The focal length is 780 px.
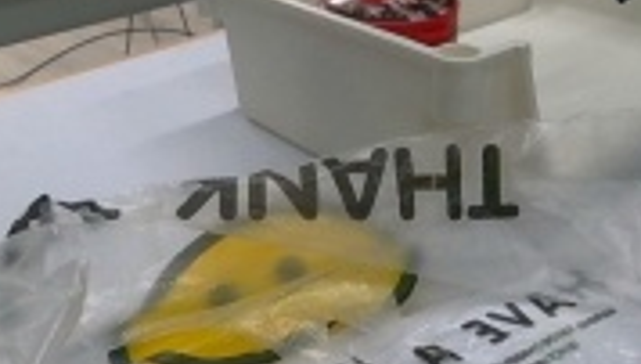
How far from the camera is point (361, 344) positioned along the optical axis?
260mm

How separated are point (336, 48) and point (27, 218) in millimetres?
146

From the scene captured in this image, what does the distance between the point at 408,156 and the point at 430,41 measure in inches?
2.99

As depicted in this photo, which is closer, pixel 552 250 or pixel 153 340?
pixel 153 340

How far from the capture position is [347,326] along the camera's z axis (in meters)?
0.27

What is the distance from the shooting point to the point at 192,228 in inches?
10.52

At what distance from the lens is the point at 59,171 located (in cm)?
38.5

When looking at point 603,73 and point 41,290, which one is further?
point 603,73

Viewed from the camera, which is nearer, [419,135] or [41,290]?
[41,290]

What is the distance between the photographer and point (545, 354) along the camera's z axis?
0.842 ft

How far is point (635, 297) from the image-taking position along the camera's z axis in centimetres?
28.0

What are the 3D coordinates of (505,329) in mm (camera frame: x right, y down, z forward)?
(63, 51, 268)

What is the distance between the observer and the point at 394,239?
275 millimetres

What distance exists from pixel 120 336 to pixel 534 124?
16.6 centimetres

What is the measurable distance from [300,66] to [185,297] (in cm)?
13.6

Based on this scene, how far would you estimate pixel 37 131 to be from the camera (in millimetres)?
429

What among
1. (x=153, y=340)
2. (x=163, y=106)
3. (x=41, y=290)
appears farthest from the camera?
(x=163, y=106)

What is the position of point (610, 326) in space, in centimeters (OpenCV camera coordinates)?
(9.9, 4.9, 26.8)

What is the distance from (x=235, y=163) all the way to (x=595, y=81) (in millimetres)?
216

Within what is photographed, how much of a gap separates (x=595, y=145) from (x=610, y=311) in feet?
0.20

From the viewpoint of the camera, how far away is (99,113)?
447 mm

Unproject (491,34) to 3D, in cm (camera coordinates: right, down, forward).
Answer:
(11.5, -10.0, 53.7)

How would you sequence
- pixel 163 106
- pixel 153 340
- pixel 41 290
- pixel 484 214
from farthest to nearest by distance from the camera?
pixel 163 106, pixel 484 214, pixel 153 340, pixel 41 290
